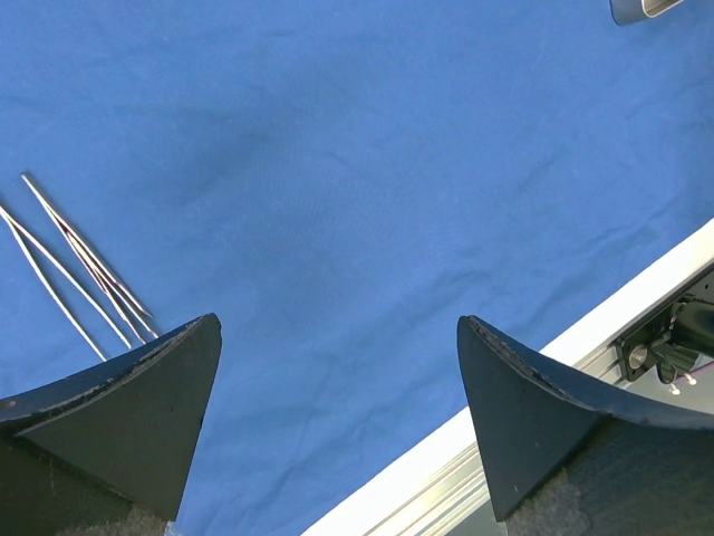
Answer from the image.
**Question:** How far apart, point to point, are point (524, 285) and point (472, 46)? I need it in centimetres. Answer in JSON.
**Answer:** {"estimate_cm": 22.1}

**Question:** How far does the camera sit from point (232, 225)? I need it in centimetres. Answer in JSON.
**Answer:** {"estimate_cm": 31.0}

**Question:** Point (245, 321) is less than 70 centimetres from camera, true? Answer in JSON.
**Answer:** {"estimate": true}

